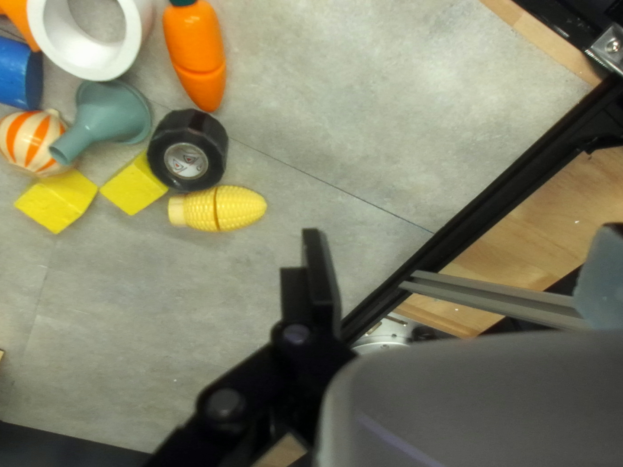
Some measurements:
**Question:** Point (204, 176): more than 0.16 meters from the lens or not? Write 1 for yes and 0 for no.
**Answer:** 1

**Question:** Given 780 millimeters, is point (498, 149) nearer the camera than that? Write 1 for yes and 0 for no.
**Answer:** 1

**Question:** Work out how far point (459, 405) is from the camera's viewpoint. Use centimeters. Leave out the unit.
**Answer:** 7.2

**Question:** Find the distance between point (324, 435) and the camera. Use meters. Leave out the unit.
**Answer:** 0.072

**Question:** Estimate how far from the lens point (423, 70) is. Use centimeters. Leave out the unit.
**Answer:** 32.1

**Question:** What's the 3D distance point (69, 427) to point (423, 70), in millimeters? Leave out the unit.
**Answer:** 707

